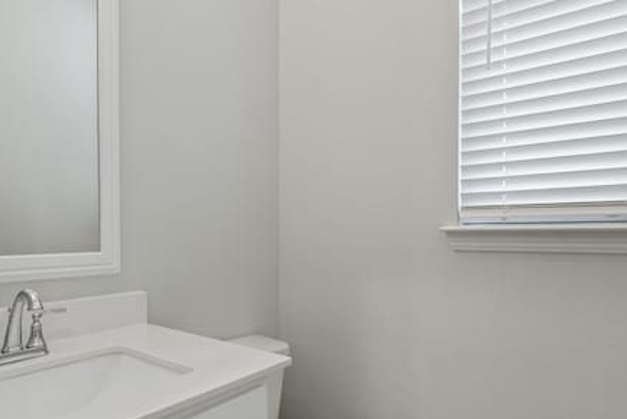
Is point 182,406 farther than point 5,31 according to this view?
No

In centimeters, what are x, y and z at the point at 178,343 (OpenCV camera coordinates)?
(-33, 32, 97)

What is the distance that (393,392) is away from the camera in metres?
1.44

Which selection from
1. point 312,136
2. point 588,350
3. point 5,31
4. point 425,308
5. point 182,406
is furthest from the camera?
point 312,136

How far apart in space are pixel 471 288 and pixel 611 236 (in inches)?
14.1

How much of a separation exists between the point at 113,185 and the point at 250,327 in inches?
29.9

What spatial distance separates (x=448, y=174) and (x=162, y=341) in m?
0.96

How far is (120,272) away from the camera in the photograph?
1.14 meters

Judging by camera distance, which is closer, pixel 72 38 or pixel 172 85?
pixel 72 38

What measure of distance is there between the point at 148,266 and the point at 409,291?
0.83 meters

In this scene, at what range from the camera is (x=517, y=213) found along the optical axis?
1251 mm

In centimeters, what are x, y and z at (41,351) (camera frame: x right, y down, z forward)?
(-59, 31, 85)

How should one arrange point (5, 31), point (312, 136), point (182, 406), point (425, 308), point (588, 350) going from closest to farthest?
point (182, 406) → point (5, 31) → point (588, 350) → point (425, 308) → point (312, 136)

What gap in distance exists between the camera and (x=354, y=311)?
5.02ft

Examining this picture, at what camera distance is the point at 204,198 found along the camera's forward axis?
141 cm

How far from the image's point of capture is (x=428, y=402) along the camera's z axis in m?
1.37

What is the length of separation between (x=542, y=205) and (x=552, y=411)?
546 millimetres

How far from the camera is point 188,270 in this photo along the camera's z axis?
1.35 m

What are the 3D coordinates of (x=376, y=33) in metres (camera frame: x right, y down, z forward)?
(0.20, -0.59, 1.53)

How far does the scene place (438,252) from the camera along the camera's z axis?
1.37 metres

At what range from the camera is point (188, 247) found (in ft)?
4.43

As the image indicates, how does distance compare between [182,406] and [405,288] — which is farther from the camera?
[405,288]

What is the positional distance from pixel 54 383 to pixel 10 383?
0.29ft
